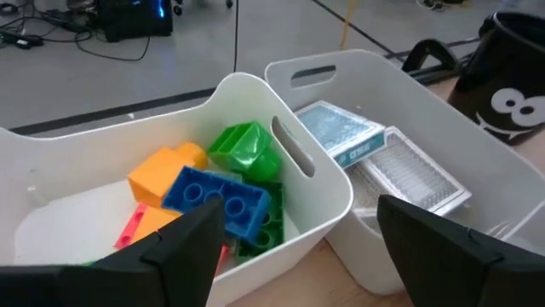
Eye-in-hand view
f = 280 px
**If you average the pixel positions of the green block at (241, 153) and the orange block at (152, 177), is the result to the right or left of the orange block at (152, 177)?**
right

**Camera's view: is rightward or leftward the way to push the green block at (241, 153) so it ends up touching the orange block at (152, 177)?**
leftward

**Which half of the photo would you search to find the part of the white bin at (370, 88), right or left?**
right

